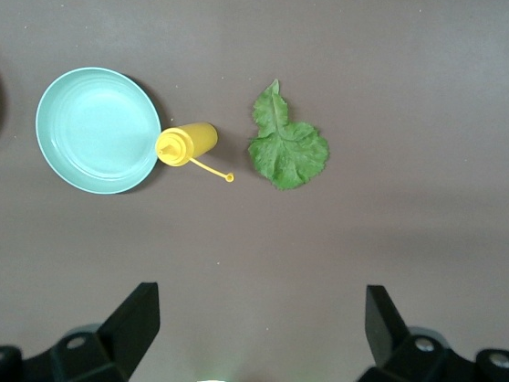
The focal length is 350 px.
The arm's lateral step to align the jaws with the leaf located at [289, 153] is 1.6cm right.
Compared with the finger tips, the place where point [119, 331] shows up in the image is lower.
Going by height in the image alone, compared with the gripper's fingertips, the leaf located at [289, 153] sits higher.
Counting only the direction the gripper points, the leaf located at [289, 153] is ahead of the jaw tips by 40.7cm.
